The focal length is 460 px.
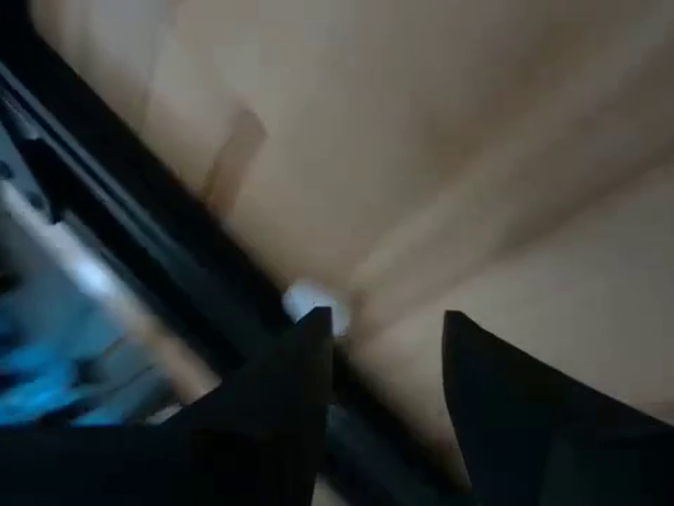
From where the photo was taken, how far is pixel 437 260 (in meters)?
0.116

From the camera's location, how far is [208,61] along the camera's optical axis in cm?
12.5

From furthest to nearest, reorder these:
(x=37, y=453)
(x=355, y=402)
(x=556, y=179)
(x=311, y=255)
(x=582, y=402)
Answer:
1. (x=355, y=402)
2. (x=311, y=255)
3. (x=556, y=179)
4. (x=582, y=402)
5. (x=37, y=453)

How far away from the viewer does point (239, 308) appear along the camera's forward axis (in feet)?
0.547

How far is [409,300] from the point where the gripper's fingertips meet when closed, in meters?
0.022

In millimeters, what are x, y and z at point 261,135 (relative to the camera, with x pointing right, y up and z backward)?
(-21, 33, -128)

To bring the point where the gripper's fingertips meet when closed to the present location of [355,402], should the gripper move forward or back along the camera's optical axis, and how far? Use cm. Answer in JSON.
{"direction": "forward", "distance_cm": 5.7}

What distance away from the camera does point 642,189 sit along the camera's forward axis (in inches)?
3.15

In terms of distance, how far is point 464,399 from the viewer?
8.9cm

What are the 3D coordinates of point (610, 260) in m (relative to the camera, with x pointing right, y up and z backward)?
(0.056, -0.002, -0.090)

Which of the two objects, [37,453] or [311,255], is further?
[311,255]

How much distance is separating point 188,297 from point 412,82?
12.6 centimetres

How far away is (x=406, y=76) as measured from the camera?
0.095 metres

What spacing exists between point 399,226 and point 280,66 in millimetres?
50

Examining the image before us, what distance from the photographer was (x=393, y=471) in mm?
166

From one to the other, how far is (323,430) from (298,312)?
76 millimetres

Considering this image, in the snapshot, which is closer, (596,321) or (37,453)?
(37,453)

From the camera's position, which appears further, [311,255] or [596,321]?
[311,255]

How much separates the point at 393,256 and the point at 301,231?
0.032m

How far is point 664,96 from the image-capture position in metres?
0.071

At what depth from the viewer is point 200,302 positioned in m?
0.175

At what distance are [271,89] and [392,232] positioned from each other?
4.8cm

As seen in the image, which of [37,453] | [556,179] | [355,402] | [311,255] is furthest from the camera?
[355,402]

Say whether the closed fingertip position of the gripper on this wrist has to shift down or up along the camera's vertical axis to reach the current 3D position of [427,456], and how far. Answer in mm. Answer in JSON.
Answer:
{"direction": "down", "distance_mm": 56}

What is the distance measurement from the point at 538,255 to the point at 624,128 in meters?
0.031

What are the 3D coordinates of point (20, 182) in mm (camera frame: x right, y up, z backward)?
(-137, 31, -199)

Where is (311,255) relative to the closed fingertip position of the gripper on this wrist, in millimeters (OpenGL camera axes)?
(-22, 19, -34)
